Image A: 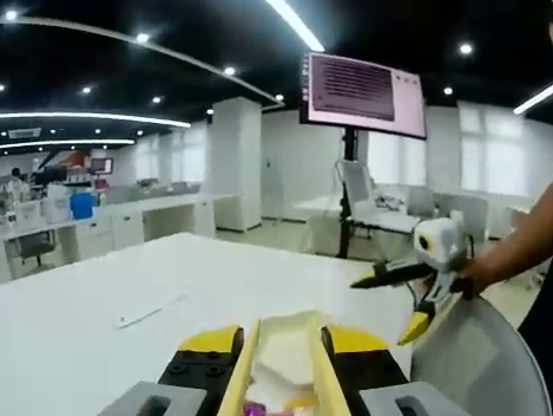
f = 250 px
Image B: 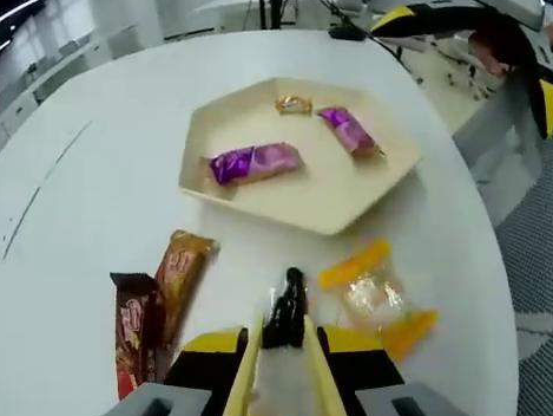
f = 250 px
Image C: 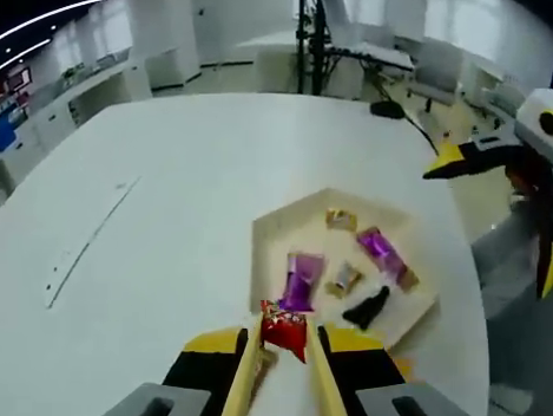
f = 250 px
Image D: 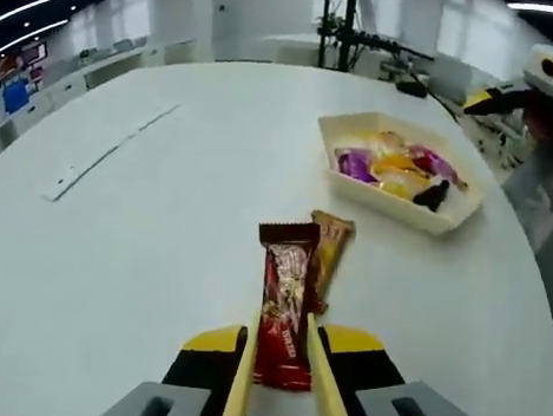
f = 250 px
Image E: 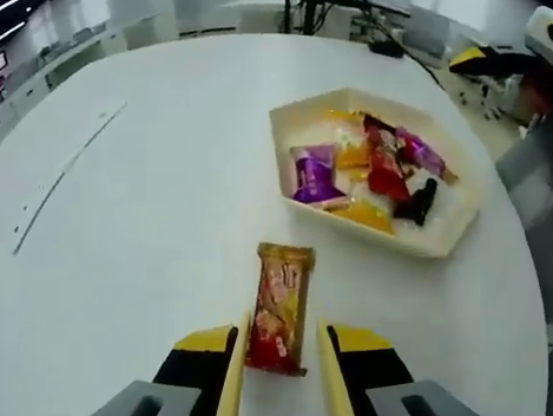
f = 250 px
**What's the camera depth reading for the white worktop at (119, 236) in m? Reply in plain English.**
I'd say 0.18 m.

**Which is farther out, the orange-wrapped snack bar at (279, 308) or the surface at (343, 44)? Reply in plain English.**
I think the surface at (343, 44).

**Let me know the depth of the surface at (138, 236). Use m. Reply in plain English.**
0.18 m, roughly.

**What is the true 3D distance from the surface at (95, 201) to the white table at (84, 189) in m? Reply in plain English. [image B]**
Somewhere around 0.04 m.

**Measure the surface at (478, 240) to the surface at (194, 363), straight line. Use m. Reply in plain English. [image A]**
~3.02 m

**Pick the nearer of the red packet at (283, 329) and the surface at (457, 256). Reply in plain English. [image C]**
Closer: the red packet at (283, 329)

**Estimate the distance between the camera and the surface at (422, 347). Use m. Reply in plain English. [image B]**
I'd say 0.12 m.

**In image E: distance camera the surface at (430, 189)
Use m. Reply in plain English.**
Approximately 0.18 m.

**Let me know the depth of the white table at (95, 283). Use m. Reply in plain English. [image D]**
Close to 0.15 m.

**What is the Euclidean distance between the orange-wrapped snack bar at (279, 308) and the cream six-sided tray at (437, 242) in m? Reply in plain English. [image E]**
About 0.12 m, straight-line.

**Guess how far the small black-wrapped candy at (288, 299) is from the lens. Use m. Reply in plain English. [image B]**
About 0.15 m from the camera.

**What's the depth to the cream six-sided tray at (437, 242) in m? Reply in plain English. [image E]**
I'd estimate 0.16 m.

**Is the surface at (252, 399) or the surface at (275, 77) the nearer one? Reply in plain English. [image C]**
The nearer one is the surface at (252, 399).

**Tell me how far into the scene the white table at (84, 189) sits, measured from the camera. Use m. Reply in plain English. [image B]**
It's 0.23 m away.

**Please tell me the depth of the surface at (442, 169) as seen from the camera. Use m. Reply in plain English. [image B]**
That's 0.22 m.

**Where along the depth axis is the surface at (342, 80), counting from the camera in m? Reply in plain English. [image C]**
2.22 m from the camera.

